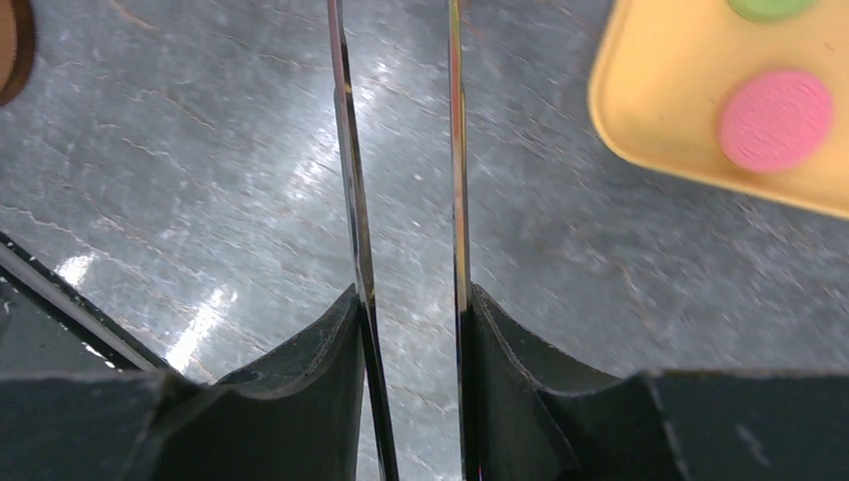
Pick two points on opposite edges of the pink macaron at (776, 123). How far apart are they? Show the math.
Real span ≈ 4.4 cm
Endpoints: (776, 71), (776, 170)
Apparent span = 170 - 71 = 99 px
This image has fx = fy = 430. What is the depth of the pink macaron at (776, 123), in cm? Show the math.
Depth = focal length × real span / apparent span = 430 × 4.4 / 99 = 19.1 cm
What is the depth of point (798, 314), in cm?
22.2
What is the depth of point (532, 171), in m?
0.224
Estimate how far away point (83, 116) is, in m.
0.258
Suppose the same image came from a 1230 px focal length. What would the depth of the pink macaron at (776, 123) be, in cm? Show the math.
Depth = focal length × real span / apparent span = 1230 × 4.4 / 99 = 54.7 cm
